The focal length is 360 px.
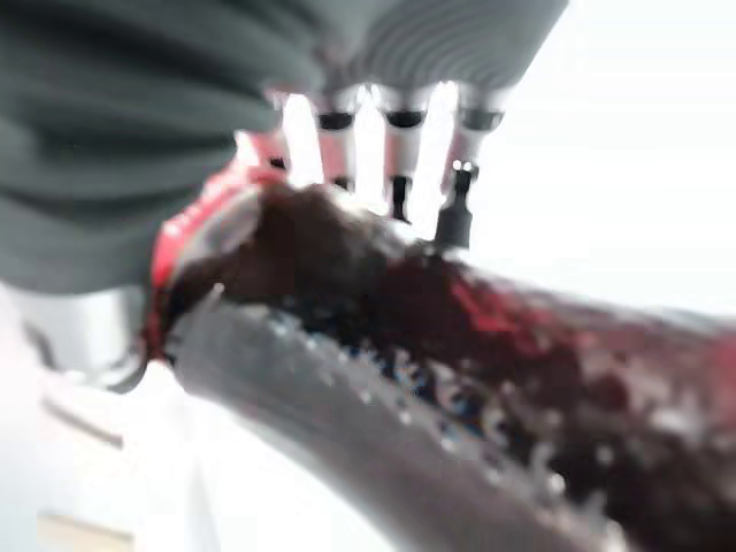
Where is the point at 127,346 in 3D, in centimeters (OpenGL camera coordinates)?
(-5.1, -1.2, -8.2)

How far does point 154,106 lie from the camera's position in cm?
4.7

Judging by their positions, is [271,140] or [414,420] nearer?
[414,420]

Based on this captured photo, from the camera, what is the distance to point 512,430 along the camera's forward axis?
6.5 cm

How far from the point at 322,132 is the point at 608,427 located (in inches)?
4.20

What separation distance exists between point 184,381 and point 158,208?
0.048 m

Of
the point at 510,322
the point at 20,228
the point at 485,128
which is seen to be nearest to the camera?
the point at 20,228

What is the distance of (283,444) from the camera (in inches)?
3.25

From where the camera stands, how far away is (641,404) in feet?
0.200

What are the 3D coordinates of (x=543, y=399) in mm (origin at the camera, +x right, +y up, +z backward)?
(35, -19, -65)

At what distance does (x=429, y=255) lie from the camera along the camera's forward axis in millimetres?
86

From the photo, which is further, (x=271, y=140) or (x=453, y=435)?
(x=271, y=140)

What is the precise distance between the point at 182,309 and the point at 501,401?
76 mm

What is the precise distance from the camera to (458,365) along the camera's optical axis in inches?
2.81

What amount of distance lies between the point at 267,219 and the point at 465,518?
0.259 feet

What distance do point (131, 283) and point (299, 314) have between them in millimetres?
33

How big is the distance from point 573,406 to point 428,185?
0.183 metres

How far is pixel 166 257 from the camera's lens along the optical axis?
0.093 meters

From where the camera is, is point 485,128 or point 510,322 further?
point 485,128

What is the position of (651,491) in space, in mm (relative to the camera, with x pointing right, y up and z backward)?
(46, -30, -56)

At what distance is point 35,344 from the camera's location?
3.02 inches

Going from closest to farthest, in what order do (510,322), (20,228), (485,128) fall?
(20,228) → (510,322) → (485,128)

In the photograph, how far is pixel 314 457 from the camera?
79mm
